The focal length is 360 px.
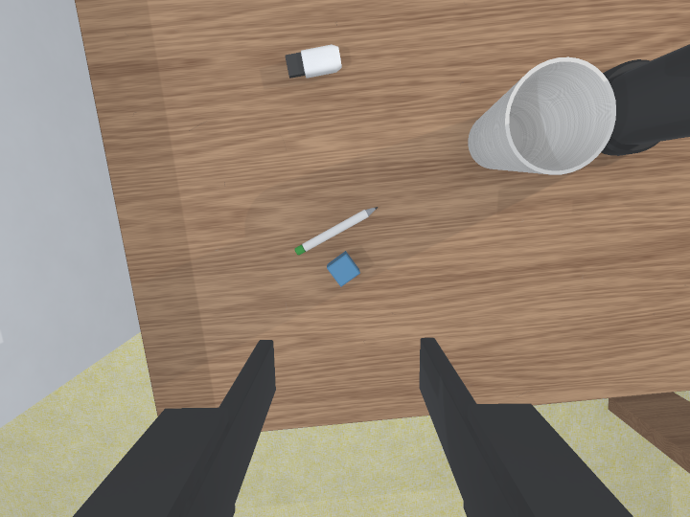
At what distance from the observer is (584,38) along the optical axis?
36.5 centimetres

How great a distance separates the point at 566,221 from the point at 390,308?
0.710ft

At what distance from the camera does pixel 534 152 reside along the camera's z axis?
35.1 centimetres

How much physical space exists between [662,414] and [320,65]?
165.3 centimetres

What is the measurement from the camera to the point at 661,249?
404mm

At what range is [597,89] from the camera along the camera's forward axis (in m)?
0.27

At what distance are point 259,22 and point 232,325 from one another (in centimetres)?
31.7

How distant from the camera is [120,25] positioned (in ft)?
1.16

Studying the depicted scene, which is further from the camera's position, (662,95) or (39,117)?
(39,117)

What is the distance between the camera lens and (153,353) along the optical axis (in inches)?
16.25

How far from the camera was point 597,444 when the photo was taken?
1.45 metres

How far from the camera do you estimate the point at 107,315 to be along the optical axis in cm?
76.6

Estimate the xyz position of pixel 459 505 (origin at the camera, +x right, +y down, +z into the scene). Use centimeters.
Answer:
(47.3, 102.4, 148.6)

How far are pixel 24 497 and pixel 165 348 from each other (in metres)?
1.72

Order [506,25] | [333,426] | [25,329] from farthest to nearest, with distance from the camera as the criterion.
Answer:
[333,426]
[25,329]
[506,25]

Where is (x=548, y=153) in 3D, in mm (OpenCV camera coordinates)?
(186, -96, 328)

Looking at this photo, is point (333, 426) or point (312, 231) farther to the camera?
point (333, 426)
